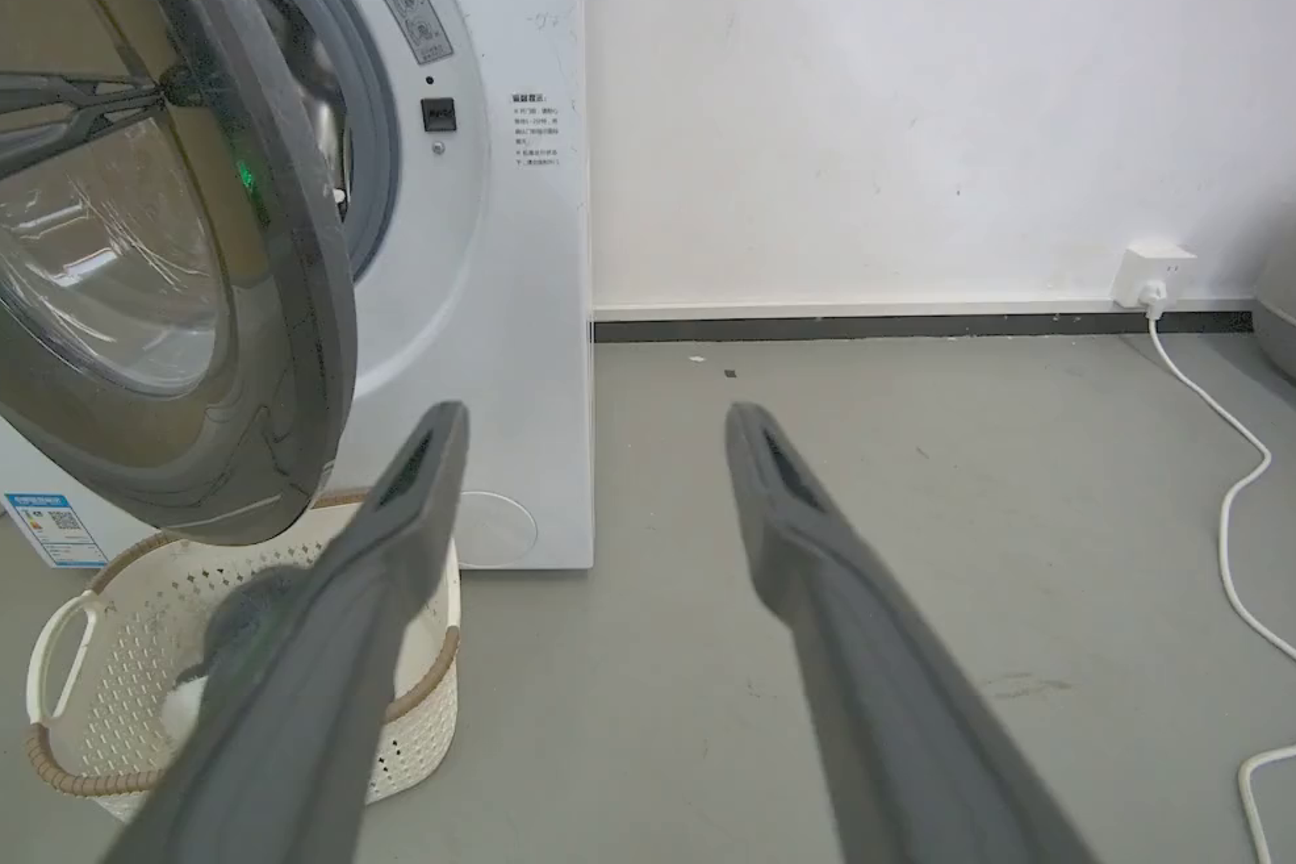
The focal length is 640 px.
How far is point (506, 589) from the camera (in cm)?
69.0
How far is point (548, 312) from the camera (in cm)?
50.4
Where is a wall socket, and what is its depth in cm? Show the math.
Location: (1157, 261)
Edges: (1121, 265), (1183, 288)
Size in pixels = sqrt((1183 - 1121)^2 + (288 - 265)^2) = 66 px
True size ≈ 9.9 cm
Depth = focal length * true size / size in pixels = 640 * 9.9 / 66 = 96.0 cm
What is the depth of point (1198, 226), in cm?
97.9
